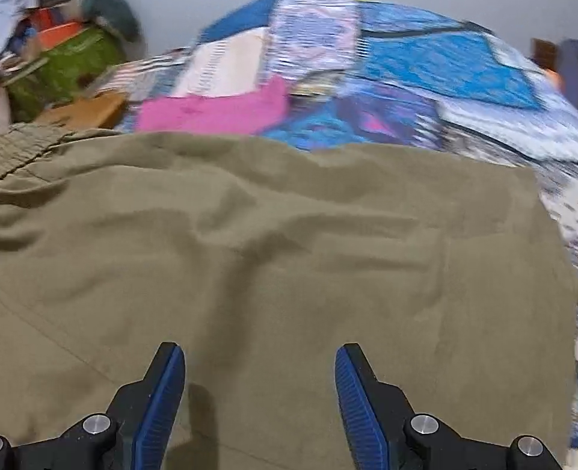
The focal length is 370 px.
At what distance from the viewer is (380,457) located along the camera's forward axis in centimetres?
6.6

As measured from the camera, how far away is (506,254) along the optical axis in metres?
0.164

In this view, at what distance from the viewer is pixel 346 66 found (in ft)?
1.760

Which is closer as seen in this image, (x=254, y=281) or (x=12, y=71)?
(x=254, y=281)

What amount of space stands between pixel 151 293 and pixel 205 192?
58 mm

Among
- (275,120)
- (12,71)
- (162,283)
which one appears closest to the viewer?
(162,283)

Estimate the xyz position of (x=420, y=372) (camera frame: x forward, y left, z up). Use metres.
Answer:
(0.125, -0.049, -0.050)

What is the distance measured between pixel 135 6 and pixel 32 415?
6.084 feet

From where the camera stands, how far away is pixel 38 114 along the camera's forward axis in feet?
4.522

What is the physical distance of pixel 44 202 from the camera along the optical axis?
0.167m

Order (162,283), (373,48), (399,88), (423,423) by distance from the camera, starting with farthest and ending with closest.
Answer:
1. (373,48)
2. (399,88)
3. (162,283)
4. (423,423)

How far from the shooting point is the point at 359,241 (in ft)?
0.542

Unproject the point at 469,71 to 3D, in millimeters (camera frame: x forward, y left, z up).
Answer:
(436, -251, 227)

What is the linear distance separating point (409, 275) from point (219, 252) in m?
0.081

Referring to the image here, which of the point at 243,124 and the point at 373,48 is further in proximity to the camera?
the point at 373,48

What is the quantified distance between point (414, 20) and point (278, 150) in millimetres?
595

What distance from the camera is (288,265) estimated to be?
153 millimetres

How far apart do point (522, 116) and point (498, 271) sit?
301mm

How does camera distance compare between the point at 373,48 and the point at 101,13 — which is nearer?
the point at 373,48

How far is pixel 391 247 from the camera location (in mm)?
165

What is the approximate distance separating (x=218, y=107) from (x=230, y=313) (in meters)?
0.480

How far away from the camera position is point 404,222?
17.7cm

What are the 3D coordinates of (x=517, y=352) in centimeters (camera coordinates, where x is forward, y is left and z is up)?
(12.9, -9.7, -4.7)
